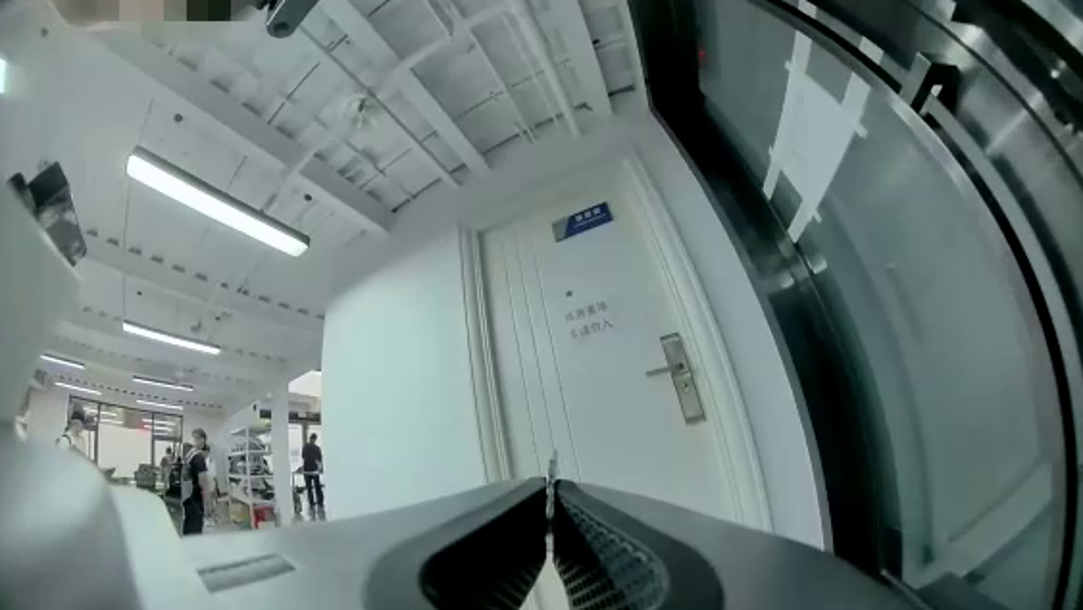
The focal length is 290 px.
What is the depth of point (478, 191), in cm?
156.7
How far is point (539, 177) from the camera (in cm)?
141.9
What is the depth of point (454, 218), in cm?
157.9
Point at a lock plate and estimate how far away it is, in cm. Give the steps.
Position in the image: (678, 378)
Endpoints: (670, 336), (696, 421)
Span in the image = √((696 - 670)² + (421 - 336)²) = 89 px
Actual span ≈ 32.1 cm
Depth = focal length · actual span / span in the image = 290 · 32.1 / 89 = 104.6 cm
